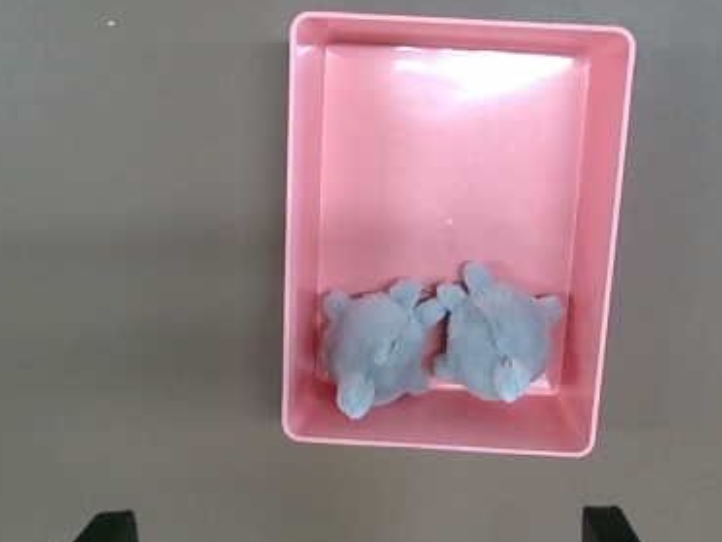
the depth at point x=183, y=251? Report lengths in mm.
668 millimetres
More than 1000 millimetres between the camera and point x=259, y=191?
no
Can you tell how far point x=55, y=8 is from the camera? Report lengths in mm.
633 millimetres
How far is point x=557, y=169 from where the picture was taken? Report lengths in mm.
622 millimetres
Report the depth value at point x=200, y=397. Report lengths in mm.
696 millimetres
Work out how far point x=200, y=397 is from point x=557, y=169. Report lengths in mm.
376 millimetres
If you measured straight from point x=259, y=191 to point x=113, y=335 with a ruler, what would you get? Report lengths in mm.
189 millimetres
